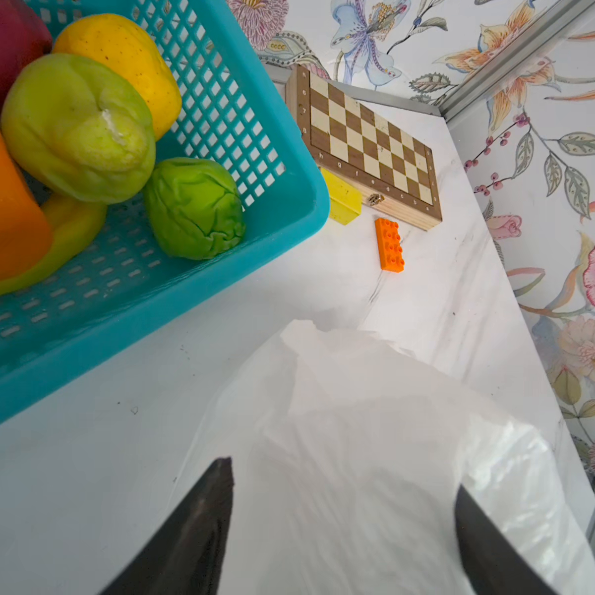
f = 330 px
Q1. To push the yellow round fruit @ [106, 38] away from the orange brick @ [387, 228], should I put my hand on the right or left side of the yellow round fruit @ [106, 38], as seen from the camera?
A1. Right

Q2. To make the yellow round fruit @ [106, 38] bump the orange brick @ [387, 228] by a sideways shove, should the shove go leftward or rightward, as the camera sees it?
A2. Rightward

